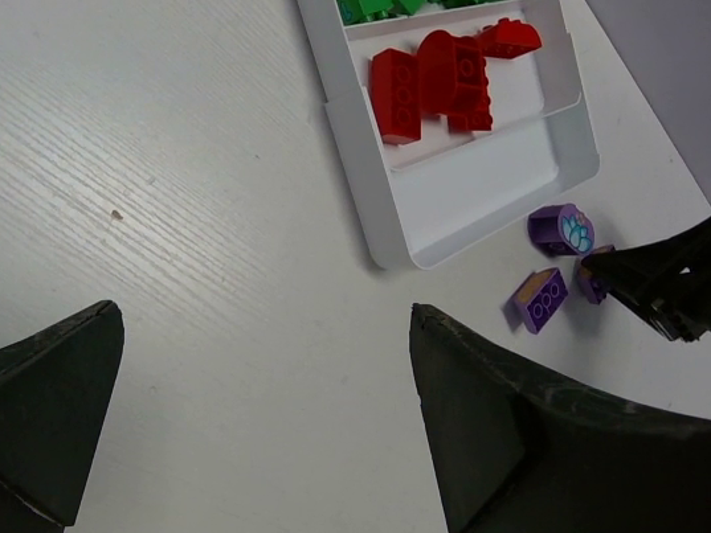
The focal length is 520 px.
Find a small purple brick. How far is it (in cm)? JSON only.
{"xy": [540, 294], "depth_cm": 47.5}
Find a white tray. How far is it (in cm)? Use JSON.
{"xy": [441, 192], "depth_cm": 43.5}
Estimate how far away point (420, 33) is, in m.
0.423
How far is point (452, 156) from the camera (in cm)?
44.2
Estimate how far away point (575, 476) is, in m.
0.064
